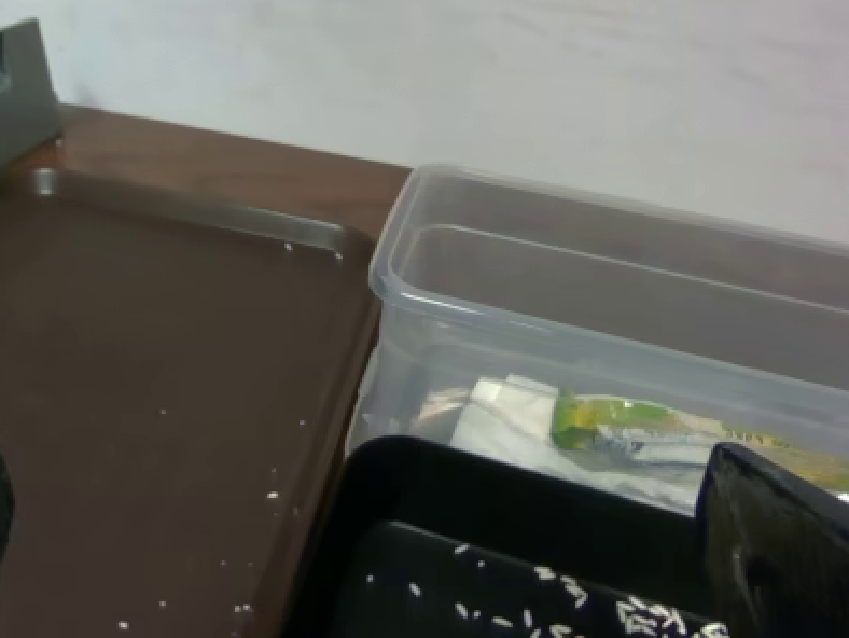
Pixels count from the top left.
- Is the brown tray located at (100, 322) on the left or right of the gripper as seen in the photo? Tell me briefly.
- Left for the brown tray located at (100, 322).
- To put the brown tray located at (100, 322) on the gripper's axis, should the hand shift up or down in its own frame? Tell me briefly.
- You'd move down.
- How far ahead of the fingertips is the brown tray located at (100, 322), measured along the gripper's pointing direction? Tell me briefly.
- 263 mm forward.
